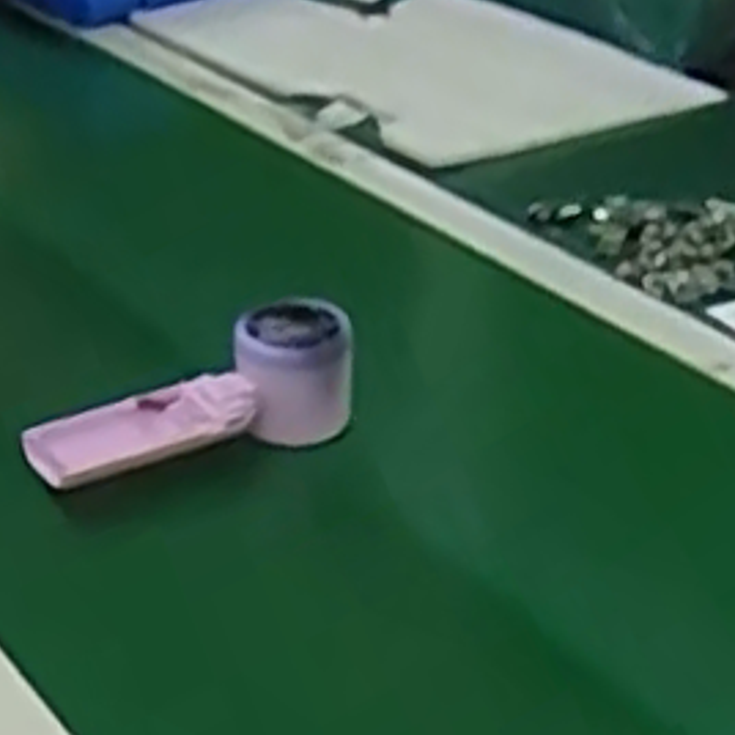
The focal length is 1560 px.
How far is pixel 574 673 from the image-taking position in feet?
2.586

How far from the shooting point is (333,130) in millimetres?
1142

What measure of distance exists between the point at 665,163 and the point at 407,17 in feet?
1.018

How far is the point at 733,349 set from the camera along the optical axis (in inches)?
33.65

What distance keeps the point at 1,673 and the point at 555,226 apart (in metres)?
0.511

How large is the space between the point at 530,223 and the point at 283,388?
0.297 metres

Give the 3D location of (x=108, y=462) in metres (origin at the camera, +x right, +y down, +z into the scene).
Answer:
(-0.120, 0.044, 0.712)

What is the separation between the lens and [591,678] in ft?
2.616

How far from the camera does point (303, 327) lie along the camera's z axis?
29.57 inches

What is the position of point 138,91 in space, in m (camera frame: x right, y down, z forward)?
(-0.170, -0.204, 1.152)

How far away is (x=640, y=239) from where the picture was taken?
957 millimetres

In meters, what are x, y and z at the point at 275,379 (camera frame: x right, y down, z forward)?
(-0.044, 0.006, 0.741)

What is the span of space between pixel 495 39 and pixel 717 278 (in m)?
0.478

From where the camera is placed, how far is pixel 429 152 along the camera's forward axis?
1.116 meters

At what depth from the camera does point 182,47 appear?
1280mm

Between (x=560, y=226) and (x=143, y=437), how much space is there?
36.0 centimetres

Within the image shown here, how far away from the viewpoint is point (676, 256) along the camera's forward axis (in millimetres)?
941

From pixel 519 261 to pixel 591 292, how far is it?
5.7 cm
